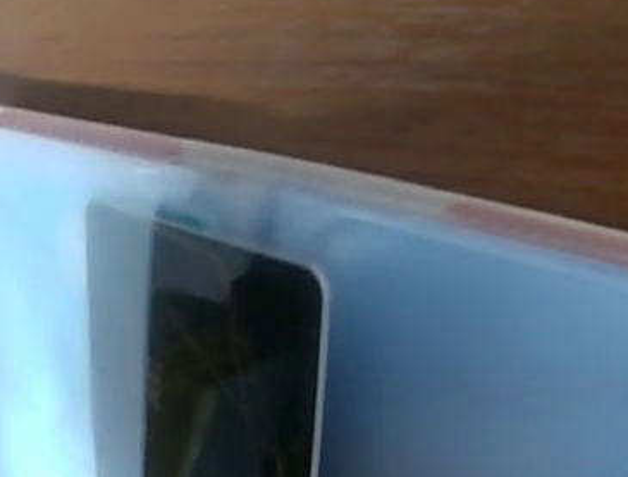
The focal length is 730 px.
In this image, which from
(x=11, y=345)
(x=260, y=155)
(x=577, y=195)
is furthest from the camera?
(x=11, y=345)

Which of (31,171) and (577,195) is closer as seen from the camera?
(577,195)

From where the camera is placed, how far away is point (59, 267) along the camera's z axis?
0.124m

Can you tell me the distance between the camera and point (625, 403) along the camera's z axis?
0.087 meters

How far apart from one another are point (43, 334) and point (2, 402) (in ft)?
0.078

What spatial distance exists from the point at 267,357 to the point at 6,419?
3.10 inches

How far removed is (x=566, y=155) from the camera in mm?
88

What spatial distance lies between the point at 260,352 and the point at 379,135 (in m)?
0.034

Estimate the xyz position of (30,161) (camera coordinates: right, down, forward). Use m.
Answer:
(-0.052, -0.014, 0.125)

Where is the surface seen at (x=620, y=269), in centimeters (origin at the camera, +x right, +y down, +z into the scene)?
(3.9, 0.5, 8.6)

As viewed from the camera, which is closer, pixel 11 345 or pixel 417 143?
pixel 417 143

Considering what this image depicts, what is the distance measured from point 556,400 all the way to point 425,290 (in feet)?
0.079

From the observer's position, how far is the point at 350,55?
0.101 meters

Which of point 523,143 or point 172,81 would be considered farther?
point 172,81

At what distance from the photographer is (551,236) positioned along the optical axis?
90 millimetres

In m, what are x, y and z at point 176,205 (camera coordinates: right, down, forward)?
(-0.021, -0.005, 0.111)

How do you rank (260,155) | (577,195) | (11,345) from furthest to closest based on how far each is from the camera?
(11,345) > (260,155) > (577,195)

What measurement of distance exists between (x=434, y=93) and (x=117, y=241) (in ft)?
0.182

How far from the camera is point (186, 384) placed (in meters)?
0.102

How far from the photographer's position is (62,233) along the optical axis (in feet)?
0.403

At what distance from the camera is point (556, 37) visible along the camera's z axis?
87mm

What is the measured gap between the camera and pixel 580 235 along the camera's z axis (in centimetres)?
8.9

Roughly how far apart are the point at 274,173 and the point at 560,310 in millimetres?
46
